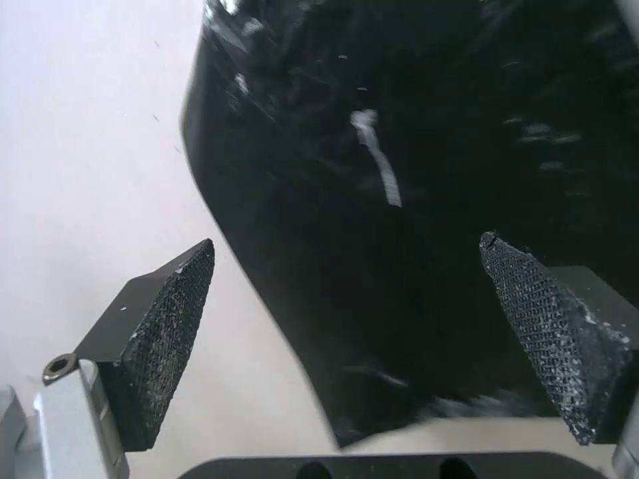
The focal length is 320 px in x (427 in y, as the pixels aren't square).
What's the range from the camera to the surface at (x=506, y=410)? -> Around 10.4 in
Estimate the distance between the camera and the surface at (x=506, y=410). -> Around 10.4 in
